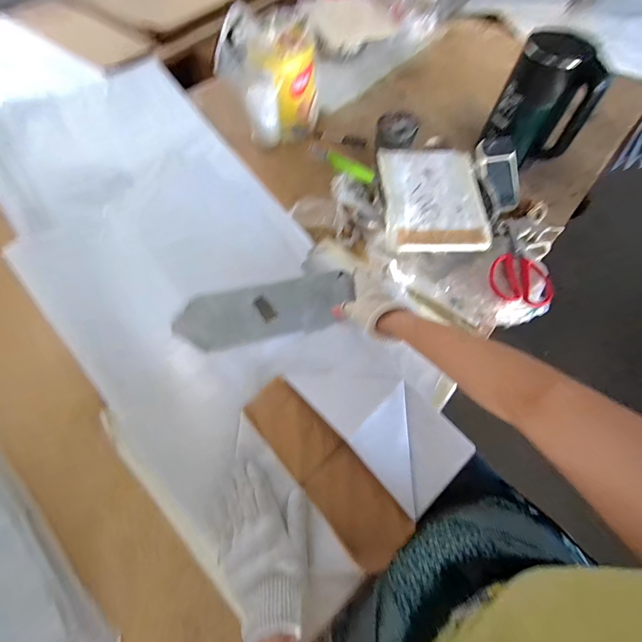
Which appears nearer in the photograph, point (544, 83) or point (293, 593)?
point (293, 593)

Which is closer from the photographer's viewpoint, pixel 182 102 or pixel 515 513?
pixel 515 513

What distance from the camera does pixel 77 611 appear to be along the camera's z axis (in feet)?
1.101

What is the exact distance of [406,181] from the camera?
0.569 meters

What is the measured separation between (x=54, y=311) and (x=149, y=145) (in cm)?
40.4

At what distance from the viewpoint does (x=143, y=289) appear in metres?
0.487

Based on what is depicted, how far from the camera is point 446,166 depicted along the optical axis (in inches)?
23.17

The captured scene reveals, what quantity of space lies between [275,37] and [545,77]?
1.720 ft

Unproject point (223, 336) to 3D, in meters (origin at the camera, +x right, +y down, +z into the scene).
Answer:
(-0.156, 0.024, 0.488)

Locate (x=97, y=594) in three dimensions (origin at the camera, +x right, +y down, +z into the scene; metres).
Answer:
(-0.269, 0.330, 0.367)

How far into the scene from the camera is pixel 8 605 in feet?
1.042

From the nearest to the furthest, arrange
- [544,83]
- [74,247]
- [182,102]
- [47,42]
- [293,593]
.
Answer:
[293,593] < [74,247] < [544,83] < [182,102] < [47,42]

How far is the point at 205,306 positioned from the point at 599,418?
19.29 inches

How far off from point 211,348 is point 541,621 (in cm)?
45.0

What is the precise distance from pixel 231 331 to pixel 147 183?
0.364 m

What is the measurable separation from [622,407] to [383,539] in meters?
0.307

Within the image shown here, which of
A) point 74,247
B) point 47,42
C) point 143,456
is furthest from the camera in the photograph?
point 47,42

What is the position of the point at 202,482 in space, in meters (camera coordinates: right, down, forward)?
(-0.161, 0.220, 0.415)

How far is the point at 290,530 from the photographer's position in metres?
0.381

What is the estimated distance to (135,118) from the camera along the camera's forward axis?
64.3 cm

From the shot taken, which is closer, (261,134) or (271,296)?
(271,296)

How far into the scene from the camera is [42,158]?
0.573 meters

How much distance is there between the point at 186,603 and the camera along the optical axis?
37.7cm
